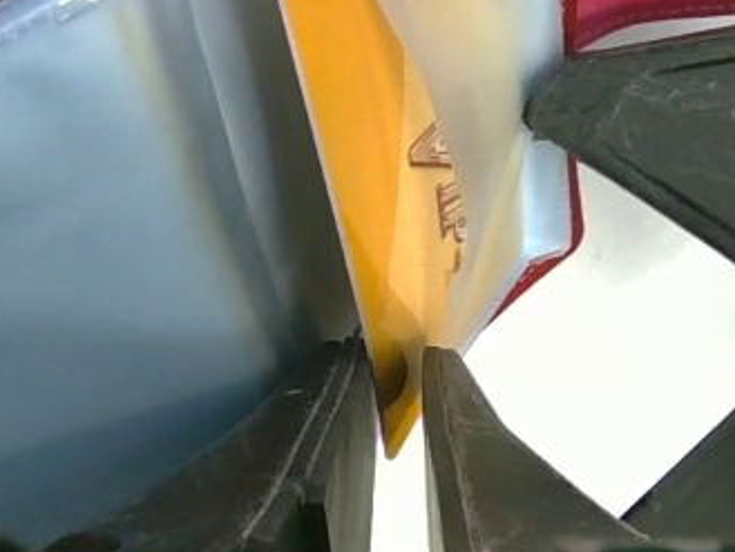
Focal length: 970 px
Prompt: Compared with the surface at (695, 421), is the surface at (121, 307) farther from the camera?
Response: no

Prompt: Is it more than 80mm from the camera to the surface at (385, 499)?
Response: yes

Prompt: nearer the camera? the surface at (606, 206) or the surface at (720, 401)
Response: Going with the surface at (606, 206).

Prompt: The surface at (271, 166) closer than the surface at (680, 7)?
Response: yes

Prompt: What is the distance between the surface at (606, 206) and the surface at (695, 421), measured point to point (millimeters)?
Response: Estimated: 121mm.

